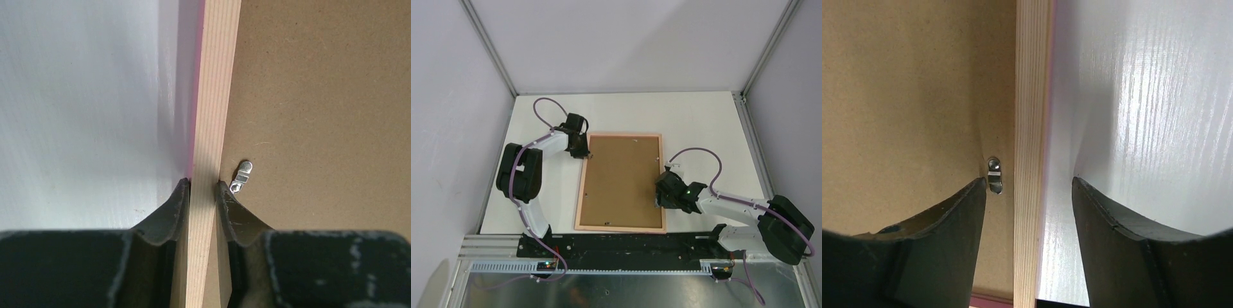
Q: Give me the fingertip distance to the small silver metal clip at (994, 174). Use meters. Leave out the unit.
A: 0.020
